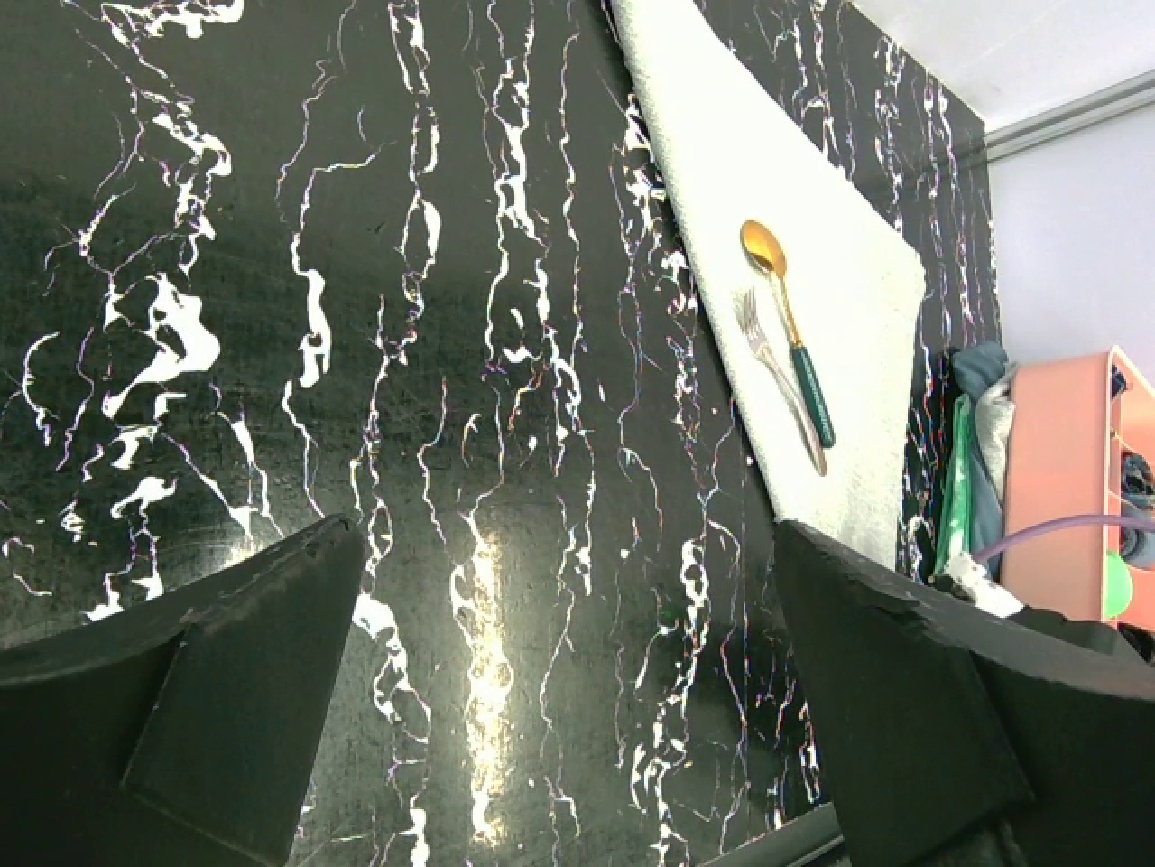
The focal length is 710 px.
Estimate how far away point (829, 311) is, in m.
0.580
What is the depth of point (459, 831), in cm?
33.2
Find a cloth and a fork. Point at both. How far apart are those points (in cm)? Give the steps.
Cloth: at (735, 161), depth ≈ 51.3 cm
Fork: at (748, 315), depth ≈ 50.8 cm
Gap across the image ≈ 11.4 cm
Depth gap = 51.3 - 50.8 = 0.5 cm
Distance = √(gap across the image² + depth gap²) = √(11.4² + 0.5²) = 11.4 cm
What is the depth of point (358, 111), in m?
0.331
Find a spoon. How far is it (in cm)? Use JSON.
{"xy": [760, 242], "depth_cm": 52.1}
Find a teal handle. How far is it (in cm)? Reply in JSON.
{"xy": [813, 392], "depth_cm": 54.1}
